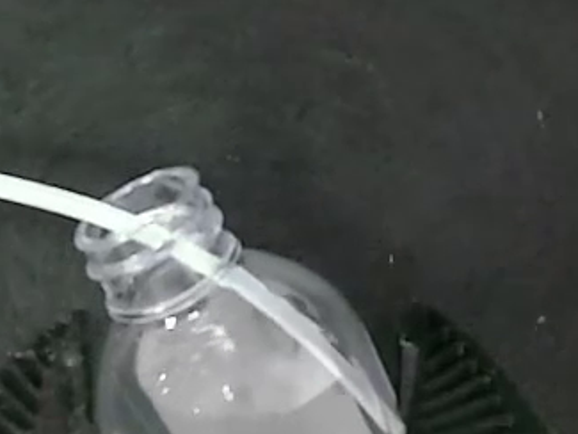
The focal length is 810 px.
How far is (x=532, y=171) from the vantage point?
0.132 m

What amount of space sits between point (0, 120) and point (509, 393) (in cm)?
8.2

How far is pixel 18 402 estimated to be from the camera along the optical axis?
0.344 feet

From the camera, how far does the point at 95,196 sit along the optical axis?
12.4 cm

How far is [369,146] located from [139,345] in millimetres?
47

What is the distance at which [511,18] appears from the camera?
0.121 m

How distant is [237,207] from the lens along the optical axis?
0.127 metres

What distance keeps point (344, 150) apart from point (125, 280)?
1.53 inches

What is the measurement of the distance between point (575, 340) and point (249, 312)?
0.060m

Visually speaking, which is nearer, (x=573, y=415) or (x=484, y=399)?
(x=484, y=399)

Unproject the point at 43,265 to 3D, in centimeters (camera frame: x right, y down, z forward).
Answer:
(-4.0, 0.8, 12.8)

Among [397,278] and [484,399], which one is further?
[397,278]

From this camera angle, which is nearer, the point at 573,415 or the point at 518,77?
the point at 518,77

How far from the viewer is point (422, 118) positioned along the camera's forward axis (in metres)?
0.126

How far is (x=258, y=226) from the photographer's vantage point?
0.424ft

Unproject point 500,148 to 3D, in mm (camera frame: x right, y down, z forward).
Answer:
(32, -10, 129)

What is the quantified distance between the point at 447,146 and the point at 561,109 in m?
0.017

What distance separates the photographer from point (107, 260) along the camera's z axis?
0.119m

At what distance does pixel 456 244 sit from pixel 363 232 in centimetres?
1.5

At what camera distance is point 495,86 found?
12.5 centimetres

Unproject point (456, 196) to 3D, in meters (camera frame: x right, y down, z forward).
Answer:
(0.026, -0.003, 0.132)
